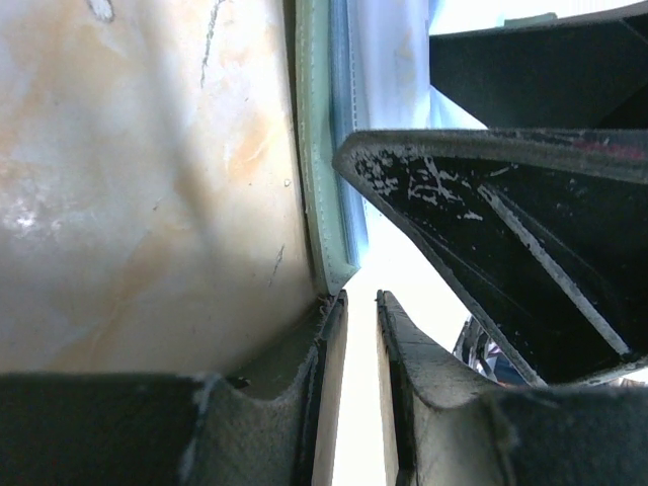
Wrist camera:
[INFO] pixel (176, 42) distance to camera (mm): 75
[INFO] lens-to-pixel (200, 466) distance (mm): 30
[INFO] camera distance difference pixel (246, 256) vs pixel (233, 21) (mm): 20
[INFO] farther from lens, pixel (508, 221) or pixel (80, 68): pixel (508, 221)
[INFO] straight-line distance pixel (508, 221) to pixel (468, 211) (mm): 9
